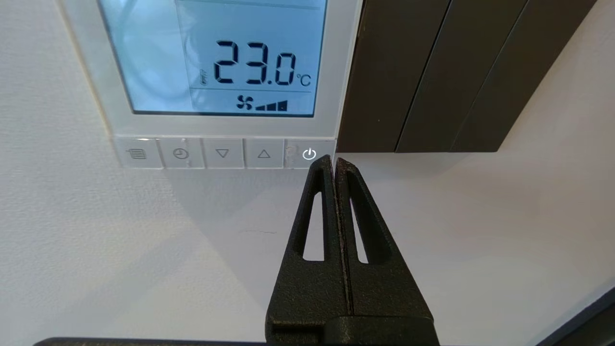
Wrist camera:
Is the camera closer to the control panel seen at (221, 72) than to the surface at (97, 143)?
Yes.

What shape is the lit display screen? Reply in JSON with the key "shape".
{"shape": "rectangular"}

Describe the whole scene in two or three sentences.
A white control unit with a blue-lit screen is mounted on a pale wall, and its display reads 23.0 °C with a fan symbol below. A row of buttons runs under the screen, and the tips of a black gripper are close to the rightmost one. Dark vertical panels are on the wall to the right of the unit.

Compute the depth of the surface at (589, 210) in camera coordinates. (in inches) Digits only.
7.7

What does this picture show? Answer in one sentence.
A black two-fingered gripper points at the row of buttons below the screen of a wall-mounted thermostat.

